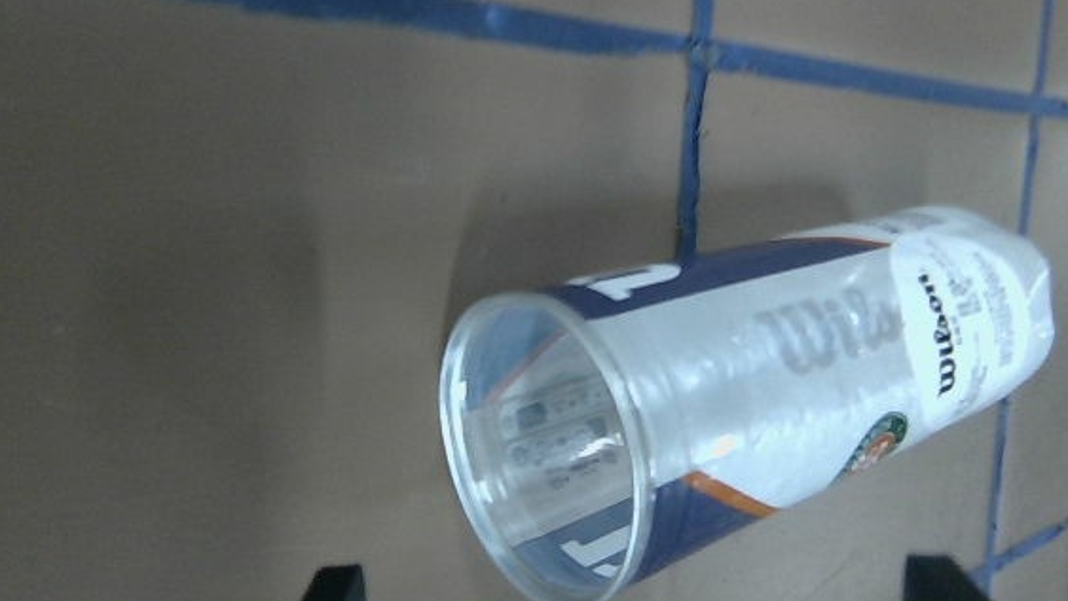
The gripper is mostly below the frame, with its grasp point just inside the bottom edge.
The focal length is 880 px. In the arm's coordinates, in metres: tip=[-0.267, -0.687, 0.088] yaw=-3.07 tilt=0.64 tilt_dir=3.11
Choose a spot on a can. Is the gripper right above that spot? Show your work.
Can: at (632, 414)
Going straight down, the gripper lands at: (407, 443)
Offset right in the picture ≈ 0.019 m
Offset up in the picture ≈ 0.022 m
Picture right, in the arm's axes = (cos(yaw), sin(yaw)) = (cos(-3.07), sin(-3.07)) = (-0.997, -0.072)
Picture up, in the arm's axes = (-sin(yaw), cos(yaw)) = (0.072, -0.997)
Move = offset right * picture right + offset up * picture up = 0.019 * (-0.997, -0.072) + 0.022 * (0.072, -0.997) = (-0.017, -0.023) m
New position = tip + move = (-0.267, -0.687) + (-0.017, -0.023) = (-0.284, -0.710) m
Length of the move = sqrt((-0.017)^2 + (-0.023)^2) = 0.029 m
Lined up (within 0.02 m)? 0.029 >= 0.02, so no
